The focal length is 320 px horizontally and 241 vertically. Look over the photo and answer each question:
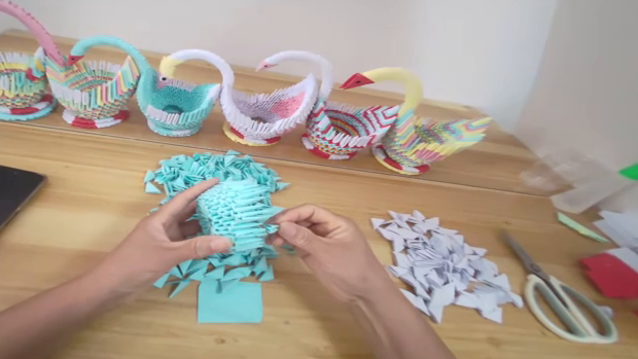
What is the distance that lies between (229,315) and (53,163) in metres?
0.318

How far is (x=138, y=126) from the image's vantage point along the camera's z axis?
1.492 feet

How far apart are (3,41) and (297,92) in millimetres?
654

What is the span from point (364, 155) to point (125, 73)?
1.452 feet

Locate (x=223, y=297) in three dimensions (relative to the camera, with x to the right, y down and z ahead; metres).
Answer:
(-0.095, 0.155, 0.331)

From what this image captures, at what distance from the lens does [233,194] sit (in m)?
0.274

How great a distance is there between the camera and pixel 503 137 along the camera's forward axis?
883mm

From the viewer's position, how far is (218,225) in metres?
0.265

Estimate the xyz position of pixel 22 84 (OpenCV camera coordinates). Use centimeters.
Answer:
(-39.0, -16.3, 32.7)

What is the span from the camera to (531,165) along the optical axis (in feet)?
2.516

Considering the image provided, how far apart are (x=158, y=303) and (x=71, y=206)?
173 millimetres

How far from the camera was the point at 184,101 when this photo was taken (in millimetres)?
480

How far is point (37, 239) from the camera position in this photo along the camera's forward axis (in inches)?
11.20

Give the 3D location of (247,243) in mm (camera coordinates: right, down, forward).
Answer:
(-60, 72, 279)

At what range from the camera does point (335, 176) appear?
573 mm

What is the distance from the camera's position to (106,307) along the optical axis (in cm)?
24.0

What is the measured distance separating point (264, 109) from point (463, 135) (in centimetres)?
32.1

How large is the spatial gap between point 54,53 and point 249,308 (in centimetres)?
48.1
